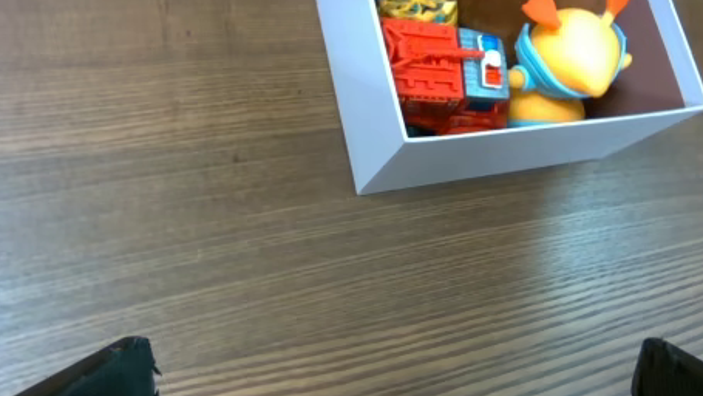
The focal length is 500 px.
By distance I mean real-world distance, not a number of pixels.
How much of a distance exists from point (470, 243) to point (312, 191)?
4.04 inches

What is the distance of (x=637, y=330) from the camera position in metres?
0.319

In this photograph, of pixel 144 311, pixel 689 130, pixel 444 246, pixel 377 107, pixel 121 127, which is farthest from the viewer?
pixel 689 130

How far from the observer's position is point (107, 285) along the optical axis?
262mm

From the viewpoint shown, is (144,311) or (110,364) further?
(144,311)

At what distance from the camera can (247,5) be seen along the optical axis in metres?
0.318

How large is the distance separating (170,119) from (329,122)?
90 mm

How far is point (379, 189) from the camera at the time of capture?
0.983 feet

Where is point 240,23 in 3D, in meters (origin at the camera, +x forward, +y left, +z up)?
(0.314, 0.068, 0.107)

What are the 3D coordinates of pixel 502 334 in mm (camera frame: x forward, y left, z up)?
(299, -92, -83)

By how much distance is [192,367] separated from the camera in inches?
10.28

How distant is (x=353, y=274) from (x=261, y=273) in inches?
1.99

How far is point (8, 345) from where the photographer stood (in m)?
0.247

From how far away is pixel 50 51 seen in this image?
28.6 cm

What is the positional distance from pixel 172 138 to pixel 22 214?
80 millimetres

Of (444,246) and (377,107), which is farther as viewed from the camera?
(444,246)

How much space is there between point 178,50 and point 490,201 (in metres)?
0.212

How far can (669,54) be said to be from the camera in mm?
279

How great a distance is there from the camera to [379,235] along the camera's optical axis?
299 mm

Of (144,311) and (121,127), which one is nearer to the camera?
(144,311)

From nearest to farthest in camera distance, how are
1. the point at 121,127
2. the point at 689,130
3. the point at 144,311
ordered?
the point at 144,311 < the point at 121,127 < the point at 689,130

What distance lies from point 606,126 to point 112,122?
26.4 centimetres

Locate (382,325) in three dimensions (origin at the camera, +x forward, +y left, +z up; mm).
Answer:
(286, -18, -72)
